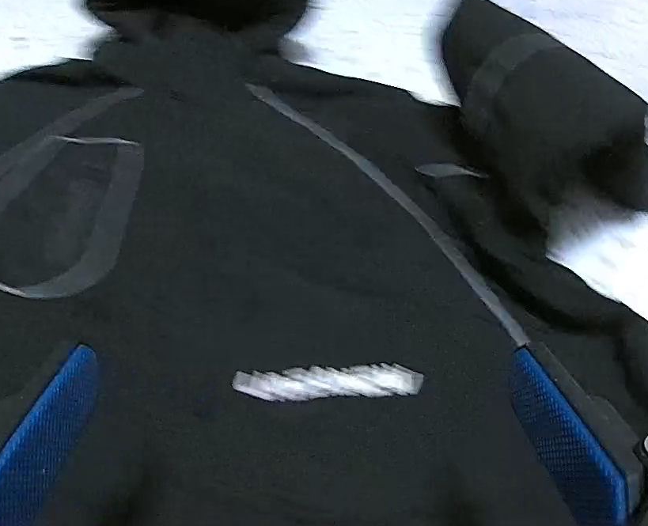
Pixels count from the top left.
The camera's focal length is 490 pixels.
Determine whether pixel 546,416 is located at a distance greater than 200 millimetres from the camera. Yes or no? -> no
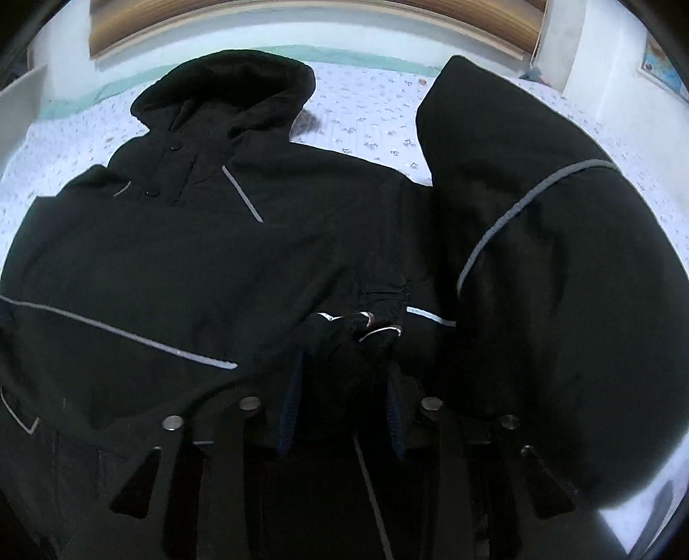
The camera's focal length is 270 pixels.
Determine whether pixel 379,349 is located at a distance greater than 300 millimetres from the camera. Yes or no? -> no
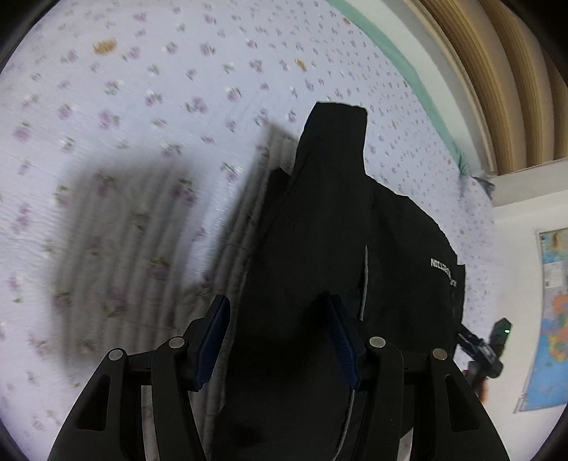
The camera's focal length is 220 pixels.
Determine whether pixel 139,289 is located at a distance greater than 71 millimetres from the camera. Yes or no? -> yes
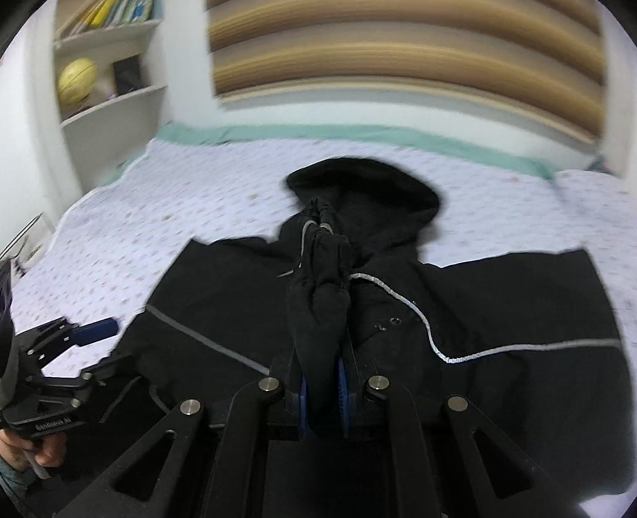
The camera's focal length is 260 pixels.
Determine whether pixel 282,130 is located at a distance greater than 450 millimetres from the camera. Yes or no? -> yes
